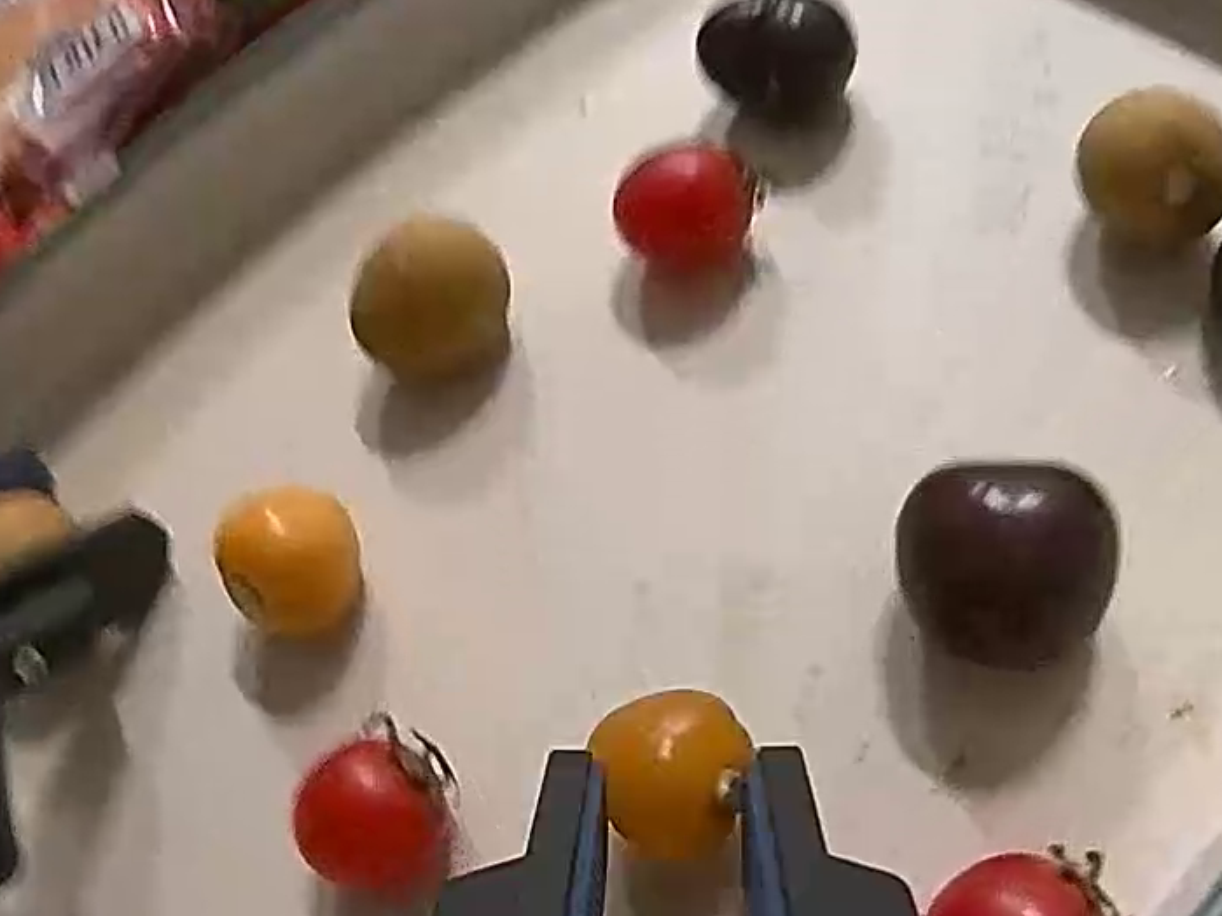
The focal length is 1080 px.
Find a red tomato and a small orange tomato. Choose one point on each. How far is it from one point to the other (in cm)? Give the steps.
Red tomato: at (373, 813), depth: about 12.9 cm
Small orange tomato: at (670, 770), depth: about 11.8 cm
Difference across the image: about 3.8 cm
Depth difference = 12.9 - 11.8 = 1.1 cm
Total distance = sqrt(difference across the image^2 + depth difference^2) = sqrt(3.8^2 + 1.1^2) = 4.0 cm
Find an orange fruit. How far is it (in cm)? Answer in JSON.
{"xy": [285, 560], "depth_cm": 14.7}
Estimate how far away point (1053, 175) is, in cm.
17.4
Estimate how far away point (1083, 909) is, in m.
0.106
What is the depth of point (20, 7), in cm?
46.6
